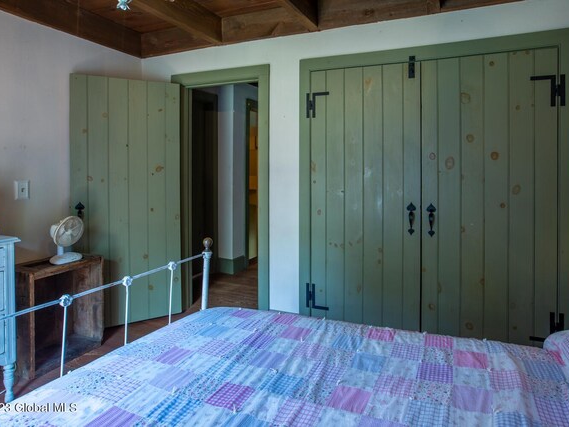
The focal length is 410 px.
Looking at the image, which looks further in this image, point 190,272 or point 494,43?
point 190,272

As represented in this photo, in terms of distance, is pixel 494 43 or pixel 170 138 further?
pixel 170 138

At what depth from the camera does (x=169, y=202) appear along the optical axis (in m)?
3.30

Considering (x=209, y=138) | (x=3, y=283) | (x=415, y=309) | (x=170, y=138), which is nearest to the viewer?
(x=3, y=283)

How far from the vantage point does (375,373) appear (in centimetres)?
123

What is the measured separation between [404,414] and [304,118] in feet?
7.30

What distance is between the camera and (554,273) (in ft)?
7.59

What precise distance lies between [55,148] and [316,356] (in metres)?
2.49

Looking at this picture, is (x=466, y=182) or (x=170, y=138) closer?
(x=466, y=182)

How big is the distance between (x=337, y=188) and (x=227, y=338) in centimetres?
158

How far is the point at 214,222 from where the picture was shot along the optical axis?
15.6 ft

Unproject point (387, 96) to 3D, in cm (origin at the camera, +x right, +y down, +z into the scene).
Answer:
(67, -76, 265)

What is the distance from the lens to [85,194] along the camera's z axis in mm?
3041

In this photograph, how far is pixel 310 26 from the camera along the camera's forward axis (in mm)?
2757

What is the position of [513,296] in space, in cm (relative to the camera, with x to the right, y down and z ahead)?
(137, 50, 241)

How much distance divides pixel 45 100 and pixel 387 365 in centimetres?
277

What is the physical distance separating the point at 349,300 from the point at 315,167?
0.96 metres

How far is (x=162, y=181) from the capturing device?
129 inches

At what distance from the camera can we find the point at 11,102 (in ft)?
8.53

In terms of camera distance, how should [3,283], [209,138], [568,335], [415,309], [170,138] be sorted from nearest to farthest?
1. [568,335]
2. [3,283]
3. [415,309]
4. [170,138]
5. [209,138]

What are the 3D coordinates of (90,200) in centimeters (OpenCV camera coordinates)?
(-144, -10, 305)

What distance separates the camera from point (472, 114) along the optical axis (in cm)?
245

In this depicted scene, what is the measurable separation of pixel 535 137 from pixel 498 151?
20 cm
